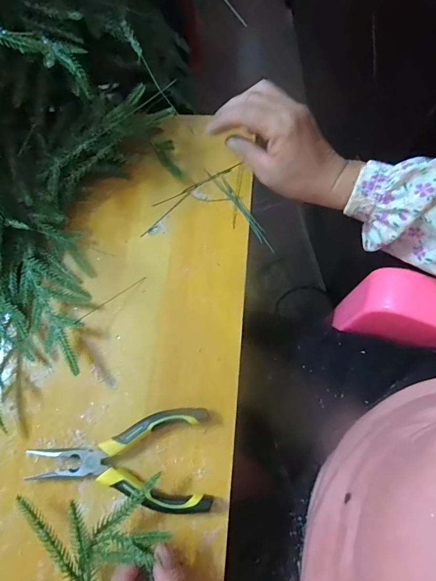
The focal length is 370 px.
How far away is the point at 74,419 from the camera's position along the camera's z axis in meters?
0.340

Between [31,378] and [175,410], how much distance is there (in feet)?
0.476

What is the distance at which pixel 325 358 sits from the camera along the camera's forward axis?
39.9 centimetres

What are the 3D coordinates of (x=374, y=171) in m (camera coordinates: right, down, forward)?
(0.133, -0.101, 0.314)

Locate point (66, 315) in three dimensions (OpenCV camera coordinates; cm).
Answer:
(-14.6, 2.4, 35.8)

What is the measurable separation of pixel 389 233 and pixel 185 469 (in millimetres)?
271

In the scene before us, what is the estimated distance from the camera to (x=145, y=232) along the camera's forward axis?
0.395 metres

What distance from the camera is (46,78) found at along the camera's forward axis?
0.351 m

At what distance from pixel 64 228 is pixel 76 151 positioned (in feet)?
0.259

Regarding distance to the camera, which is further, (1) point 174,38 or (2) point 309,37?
(2) point 309,37

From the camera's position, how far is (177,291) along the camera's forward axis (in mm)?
372

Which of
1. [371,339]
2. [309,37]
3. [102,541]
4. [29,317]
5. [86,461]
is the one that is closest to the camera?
[102,541]

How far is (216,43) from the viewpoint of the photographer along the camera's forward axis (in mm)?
1142

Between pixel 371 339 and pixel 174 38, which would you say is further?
pixel 174 38

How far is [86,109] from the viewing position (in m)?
0.382

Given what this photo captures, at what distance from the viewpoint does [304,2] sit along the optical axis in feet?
3.771

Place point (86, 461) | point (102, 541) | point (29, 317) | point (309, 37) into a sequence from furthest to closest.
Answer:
point (309, 37) → point (29, 317) → point (86, 461) → point (102, 541)

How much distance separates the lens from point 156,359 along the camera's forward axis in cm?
35.2

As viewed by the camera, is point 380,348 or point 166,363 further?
point 380,348

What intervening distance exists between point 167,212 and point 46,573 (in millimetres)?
339

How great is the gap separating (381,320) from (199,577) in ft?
0.908

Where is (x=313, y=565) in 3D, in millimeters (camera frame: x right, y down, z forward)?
(73, 211, 285)

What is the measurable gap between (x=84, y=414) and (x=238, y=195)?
269 mm
